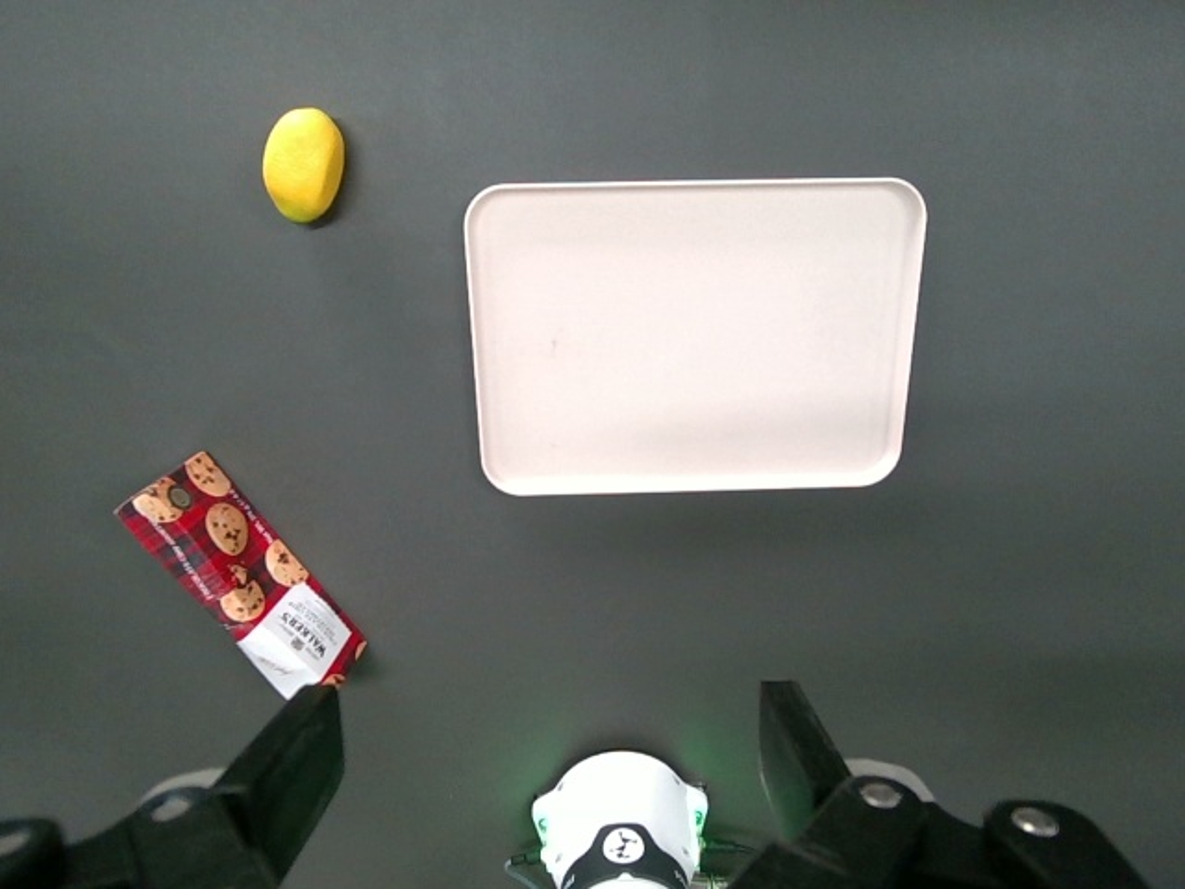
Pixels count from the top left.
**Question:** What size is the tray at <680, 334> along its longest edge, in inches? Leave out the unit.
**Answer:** 14.2

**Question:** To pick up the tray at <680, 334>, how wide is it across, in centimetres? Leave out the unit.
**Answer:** 25.4

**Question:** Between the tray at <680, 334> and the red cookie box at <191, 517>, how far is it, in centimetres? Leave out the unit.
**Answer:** 42.4

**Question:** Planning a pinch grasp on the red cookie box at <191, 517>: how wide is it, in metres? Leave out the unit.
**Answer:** 0.086

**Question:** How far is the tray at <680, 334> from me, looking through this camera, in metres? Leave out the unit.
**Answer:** 0.595

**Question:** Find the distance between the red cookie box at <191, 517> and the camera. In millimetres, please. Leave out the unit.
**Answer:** 577

